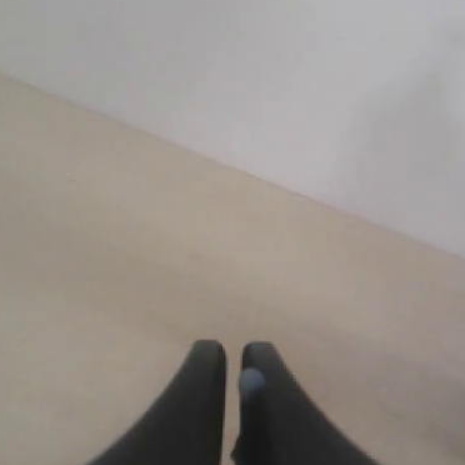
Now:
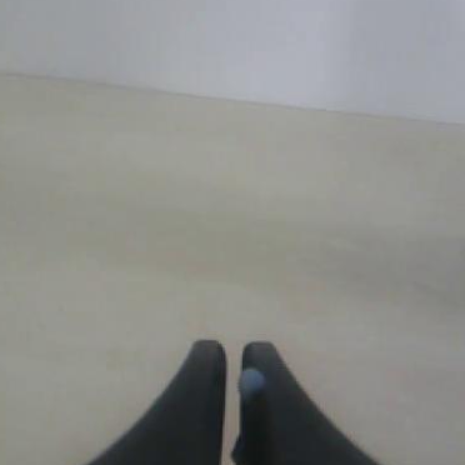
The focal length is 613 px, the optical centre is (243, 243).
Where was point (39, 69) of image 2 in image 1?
[57, 88]
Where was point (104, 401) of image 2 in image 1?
[46, 450]
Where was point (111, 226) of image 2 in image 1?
[93, 265]
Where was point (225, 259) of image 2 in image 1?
[197, 327]
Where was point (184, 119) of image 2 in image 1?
[186, 174]
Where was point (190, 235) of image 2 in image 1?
[168, 294]
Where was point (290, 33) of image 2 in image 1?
[306, 123]
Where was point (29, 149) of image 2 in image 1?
[29, 165]
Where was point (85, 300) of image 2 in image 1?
[50, 336]
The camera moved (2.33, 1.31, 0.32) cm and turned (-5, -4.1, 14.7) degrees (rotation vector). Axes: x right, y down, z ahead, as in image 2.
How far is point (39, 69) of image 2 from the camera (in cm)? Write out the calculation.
Match in image 1: (57, 88)
Lens distortion: small
Without the rotation = (57, 88) rotated by (5, 4.1, -14.7) degrees = (60, 82)
Disparity in x = 60 - 39 = 21 px
Pixels from centre = 60 - 243 = -183 px
Depth = (focal length * move right - pixels from centre * move ahead) / disparity = (613 * 2.33 - (-183) * 0.32) / 21 = (1428.29 - (-58.56)) / 21 = 1486.85 / 21 = 70.8 cm
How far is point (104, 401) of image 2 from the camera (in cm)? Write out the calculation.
Match in image 1: (46, 450)
Lens distortion: small
Without the rotation = (46, 450) rotated by (5, 4.1, -14.7) degrees = (147, 425)
Disparity in x = 147 - 104 = 43 px
Pixels from centre = 147 - 243 = -96 px
Depth = (focal length * move right - pixels from centre * move ahead) / disparity = (613 * 2.33 - (-96) * 0.32) / 43 = (1428.29 - (-30.72)) / 43 = 1459.01 / 43 = 33.9 cm
